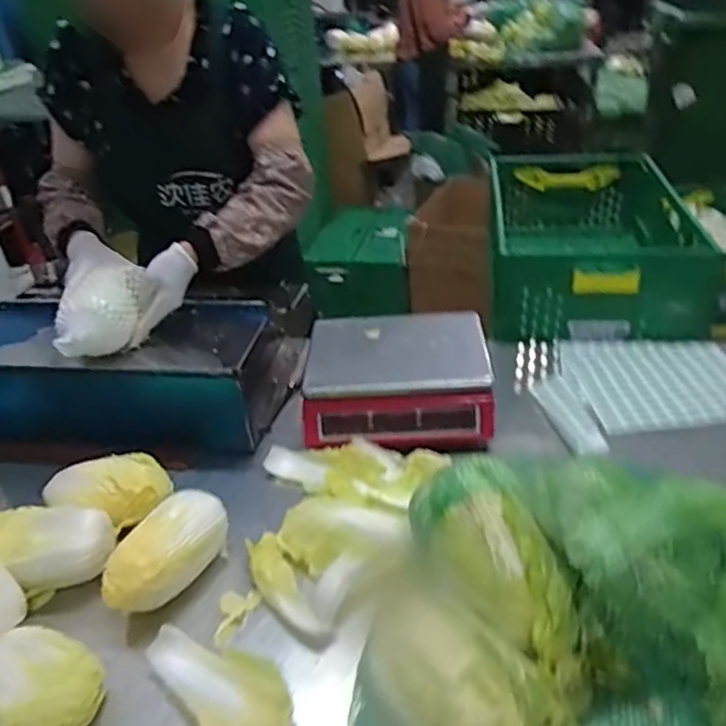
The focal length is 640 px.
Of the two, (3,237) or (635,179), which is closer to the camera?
(635,179)

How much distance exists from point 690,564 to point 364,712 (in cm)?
35.1

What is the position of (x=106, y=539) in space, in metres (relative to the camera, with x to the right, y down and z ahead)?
(-0.313, 0.217, 0.801)

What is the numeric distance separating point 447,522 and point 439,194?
6.834 ft

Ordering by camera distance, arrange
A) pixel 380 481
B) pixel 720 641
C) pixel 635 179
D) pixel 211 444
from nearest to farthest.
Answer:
pixel 720 641
pixel 380 481
pixel 211 444
pixel 635 179

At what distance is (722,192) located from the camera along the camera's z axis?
2.169 metres

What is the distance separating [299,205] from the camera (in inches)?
43.05

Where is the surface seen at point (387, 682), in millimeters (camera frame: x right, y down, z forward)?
(24, 301, 594)

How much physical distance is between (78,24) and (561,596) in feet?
3.724

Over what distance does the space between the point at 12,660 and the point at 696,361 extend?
109.4 centimetres

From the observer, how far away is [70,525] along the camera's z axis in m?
0.797

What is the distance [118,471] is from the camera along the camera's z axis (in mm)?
899

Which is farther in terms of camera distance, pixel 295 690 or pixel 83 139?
pixel 83 139

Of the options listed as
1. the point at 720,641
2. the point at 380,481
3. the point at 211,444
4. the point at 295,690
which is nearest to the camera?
the point at 720,641

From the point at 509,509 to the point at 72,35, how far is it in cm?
104.6

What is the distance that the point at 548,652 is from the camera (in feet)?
1.997

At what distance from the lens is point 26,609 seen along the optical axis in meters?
0.769

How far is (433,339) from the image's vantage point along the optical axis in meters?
1.019

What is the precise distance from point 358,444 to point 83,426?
41.7cm

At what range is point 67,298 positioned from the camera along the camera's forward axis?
0.977m

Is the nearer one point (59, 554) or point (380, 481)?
point (59, 554)

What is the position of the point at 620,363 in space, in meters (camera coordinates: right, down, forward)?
(0.462, 0.001, 1.127)

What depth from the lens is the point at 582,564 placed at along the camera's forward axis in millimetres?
593
